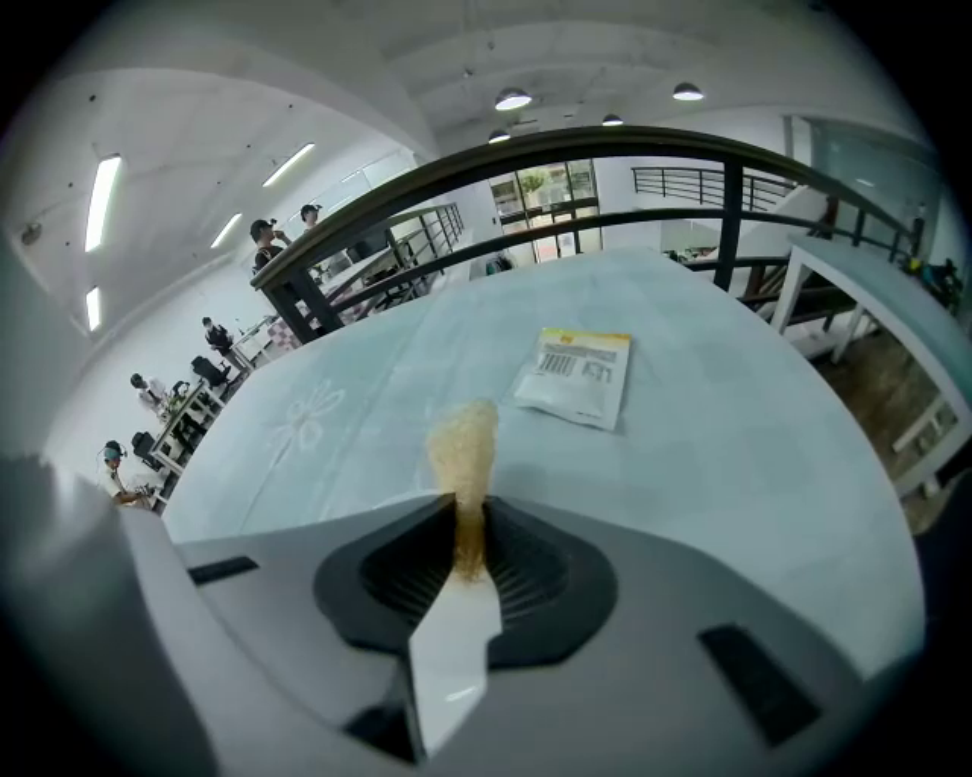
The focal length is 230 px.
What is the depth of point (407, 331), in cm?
37.3
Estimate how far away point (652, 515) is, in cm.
10.2
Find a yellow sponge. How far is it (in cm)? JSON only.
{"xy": [463, 446], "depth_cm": 10.3}
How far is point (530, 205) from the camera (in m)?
4.412
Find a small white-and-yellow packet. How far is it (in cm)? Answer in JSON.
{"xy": [573, 375], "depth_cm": 18.8}
